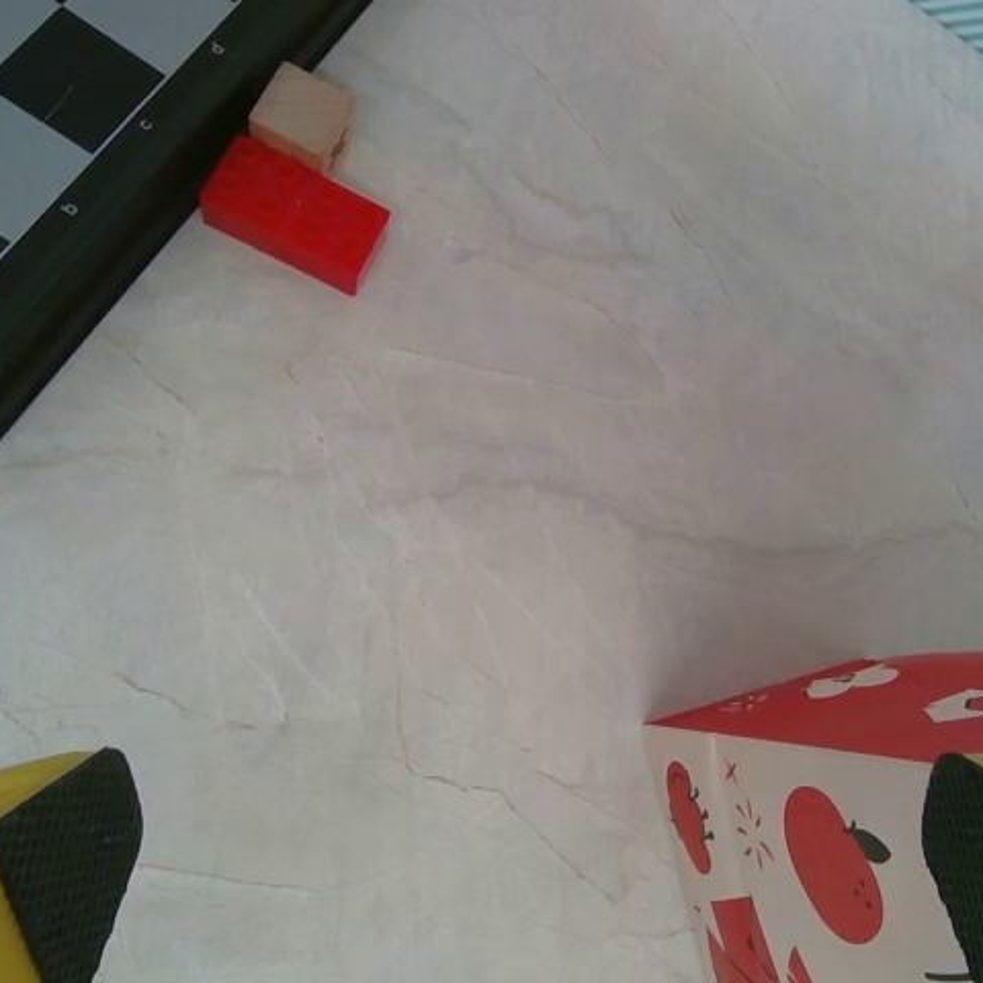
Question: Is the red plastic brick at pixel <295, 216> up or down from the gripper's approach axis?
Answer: Move the gripper up.

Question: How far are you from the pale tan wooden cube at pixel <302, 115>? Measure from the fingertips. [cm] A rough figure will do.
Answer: 28 cm from the fingertips.

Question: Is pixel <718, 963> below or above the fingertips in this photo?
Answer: Pixel <718, 963> appears below the fingertips in the photo.

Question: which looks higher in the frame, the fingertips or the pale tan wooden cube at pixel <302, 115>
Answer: In the frame, the pale tan wooden cube at pixel <302, 115> appears higher than the fingertips.

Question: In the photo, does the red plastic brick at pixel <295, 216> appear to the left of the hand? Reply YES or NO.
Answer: YES.

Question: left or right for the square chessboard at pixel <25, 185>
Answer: Left, I think.

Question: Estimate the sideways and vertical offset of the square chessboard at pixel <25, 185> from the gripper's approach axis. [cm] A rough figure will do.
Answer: You'd move 16 cm left and 5 cm up.

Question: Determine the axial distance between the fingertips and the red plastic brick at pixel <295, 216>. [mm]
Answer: It's 248 mm.

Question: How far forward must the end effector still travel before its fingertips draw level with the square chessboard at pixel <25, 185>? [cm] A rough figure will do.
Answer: 20 cm forward.

